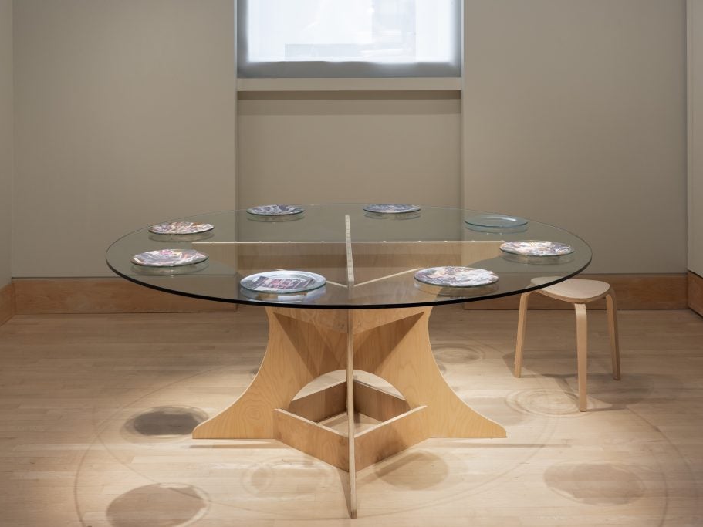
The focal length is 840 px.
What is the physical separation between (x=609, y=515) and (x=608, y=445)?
520mm

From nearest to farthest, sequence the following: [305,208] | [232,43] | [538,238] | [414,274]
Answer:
[414,274]
[538,238]
[305,208]
[232,43]

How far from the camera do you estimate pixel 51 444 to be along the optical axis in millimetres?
2951

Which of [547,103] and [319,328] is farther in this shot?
[547,103]

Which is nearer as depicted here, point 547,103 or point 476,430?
point 476,430

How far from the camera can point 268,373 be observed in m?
2.95

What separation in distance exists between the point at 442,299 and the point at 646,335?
2579 millimetres

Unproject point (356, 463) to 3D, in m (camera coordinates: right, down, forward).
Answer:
(0.02, 0.65, 2.73)

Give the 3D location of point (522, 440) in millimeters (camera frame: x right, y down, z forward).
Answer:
(605, 625, 2983)

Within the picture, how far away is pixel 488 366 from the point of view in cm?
377

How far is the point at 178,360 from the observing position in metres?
3.89

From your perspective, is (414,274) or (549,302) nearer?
(414,274)

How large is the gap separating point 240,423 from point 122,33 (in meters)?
2.60

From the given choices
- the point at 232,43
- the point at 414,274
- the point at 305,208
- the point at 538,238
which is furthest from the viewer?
the point at 232,43

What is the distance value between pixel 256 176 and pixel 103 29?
3.80ft

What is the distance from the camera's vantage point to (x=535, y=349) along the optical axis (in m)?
4.04

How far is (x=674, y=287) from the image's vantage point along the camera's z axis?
479 centimetres

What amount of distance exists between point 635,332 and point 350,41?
2227 millimetres

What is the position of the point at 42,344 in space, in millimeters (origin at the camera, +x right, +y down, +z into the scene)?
(-1511, 397, 4113)

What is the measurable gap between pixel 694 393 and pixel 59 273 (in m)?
3.35

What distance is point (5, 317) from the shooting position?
4.51 metres

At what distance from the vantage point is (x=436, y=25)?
4.79 metres

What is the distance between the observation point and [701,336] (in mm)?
4236
